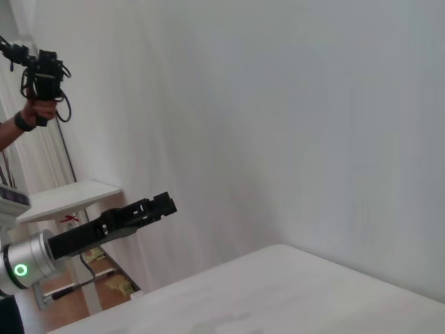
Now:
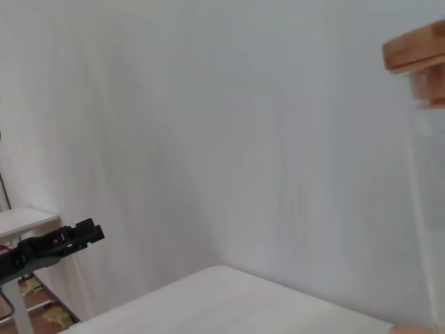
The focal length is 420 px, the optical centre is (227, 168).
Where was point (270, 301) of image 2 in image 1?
[334, 282]
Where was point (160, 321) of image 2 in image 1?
[224, 295]
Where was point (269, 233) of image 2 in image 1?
[334, 214]
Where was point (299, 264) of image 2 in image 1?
[365, 246]
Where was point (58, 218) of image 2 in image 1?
[121, 191]
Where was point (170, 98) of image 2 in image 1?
[233, 75]
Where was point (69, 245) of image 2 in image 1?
[145, 217]
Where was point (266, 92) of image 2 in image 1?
[337, 69]
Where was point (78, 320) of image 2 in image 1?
[139, 288]
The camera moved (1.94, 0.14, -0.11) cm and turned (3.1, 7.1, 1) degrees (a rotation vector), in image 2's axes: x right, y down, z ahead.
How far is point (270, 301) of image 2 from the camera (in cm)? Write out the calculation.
Match in image 1: (334, 282)
Lens distortion: small
Corrected for the turn = (334, 282) rotated by (-3.1, -7.1, -1) degrees = (283, 302)
Disparity in x = 283 - 270 = 13 px
Pixels from centre = 283 - 227 = 56 px
Depth = (focal length * move right - pixels from centre * move ahead) / disparity = (420 * 1.94 - 56 * (-0.11)) / 13 = (814.8 - (-6.16)) / 13 = 820.96 / 13 = 63.2 cm
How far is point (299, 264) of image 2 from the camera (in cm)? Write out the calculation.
Match in image 1: (365, 246)
Lens distortion: small
Corrected for the turn = (365, 246) rotated by (-3.1, -7.1, -1) degrees = (312, 265)
Disparity in x = 312 - 299 = 13 px
Pixels from centre = 312 - 227 = 85 px
Depth = (focal length * move right - pixels from centre * move ahead) / disparity = (420 * 1.94 - 85 * (-0.11)) / 13 = (814.8 - (-9.35)) / 13 = 824.15 / 13 = 63.4 cm
